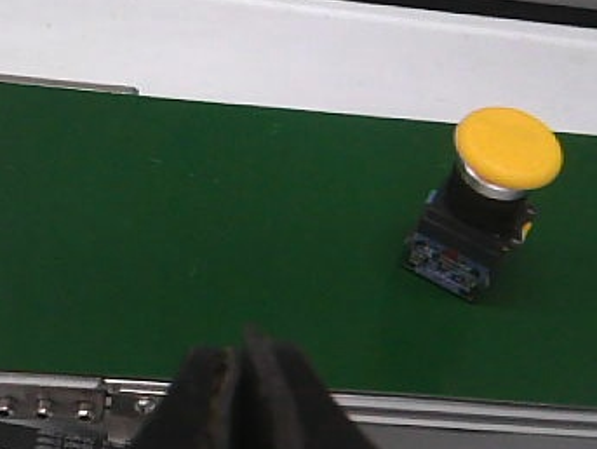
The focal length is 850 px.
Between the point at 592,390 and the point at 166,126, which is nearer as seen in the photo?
the point at 592,390

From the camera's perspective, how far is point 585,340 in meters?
0.36

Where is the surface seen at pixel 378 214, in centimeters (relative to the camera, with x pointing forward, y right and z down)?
(38.0, 3.5, -0.4)

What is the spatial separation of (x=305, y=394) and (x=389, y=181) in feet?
0.97

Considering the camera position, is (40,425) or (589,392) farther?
(589,392)

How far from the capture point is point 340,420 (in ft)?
0.31

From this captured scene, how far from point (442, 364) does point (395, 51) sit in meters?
0.28

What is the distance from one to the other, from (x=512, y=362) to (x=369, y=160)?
0.11m

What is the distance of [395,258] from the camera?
0.37 meters

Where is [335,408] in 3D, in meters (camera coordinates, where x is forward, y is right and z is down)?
(0.097, 0.004, 0.021)

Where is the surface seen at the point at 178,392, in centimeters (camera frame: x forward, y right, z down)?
(10.1, -1.4, 2.0)

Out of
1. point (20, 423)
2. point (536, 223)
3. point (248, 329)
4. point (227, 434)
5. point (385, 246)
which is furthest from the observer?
point (536, 223)

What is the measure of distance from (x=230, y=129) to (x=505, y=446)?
19.1 centimetres

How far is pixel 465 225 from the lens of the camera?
13.21 inches

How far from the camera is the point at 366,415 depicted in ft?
1.08

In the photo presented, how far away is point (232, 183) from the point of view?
0.38 meters

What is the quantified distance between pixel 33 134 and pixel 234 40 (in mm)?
199

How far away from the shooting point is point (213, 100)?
50.6cm

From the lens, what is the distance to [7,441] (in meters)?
0.30

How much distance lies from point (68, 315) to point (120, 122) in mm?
106

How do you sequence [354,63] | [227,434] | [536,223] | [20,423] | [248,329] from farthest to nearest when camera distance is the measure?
[354,63] → [536,223] → [248,329] → [20,423] → [227,434]

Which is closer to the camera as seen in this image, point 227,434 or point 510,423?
point 227,434

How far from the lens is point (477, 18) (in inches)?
23.54
